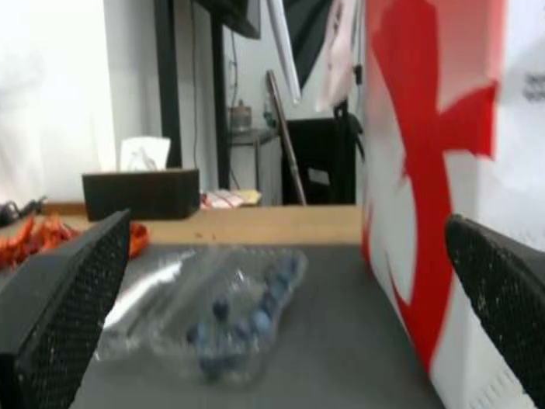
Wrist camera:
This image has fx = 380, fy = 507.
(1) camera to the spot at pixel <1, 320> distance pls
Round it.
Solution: 7 centimetres
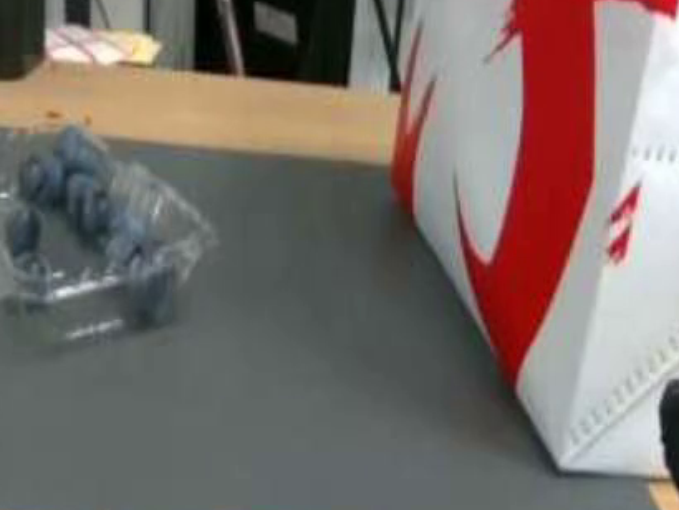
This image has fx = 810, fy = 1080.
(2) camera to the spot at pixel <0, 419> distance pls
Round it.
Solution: 30 centimetres
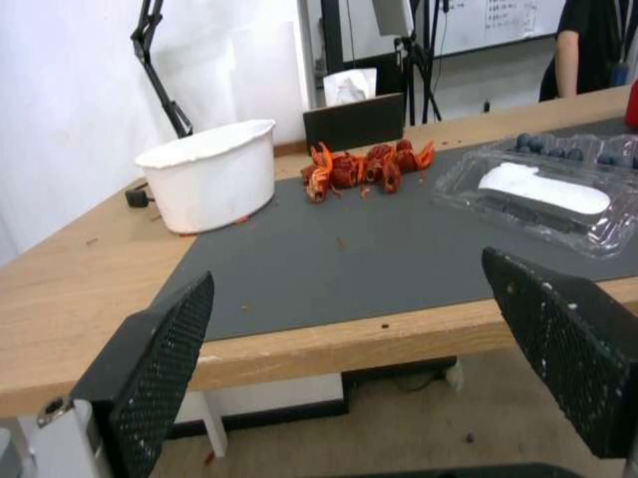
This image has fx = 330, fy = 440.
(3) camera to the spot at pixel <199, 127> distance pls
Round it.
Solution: 84 centimetres
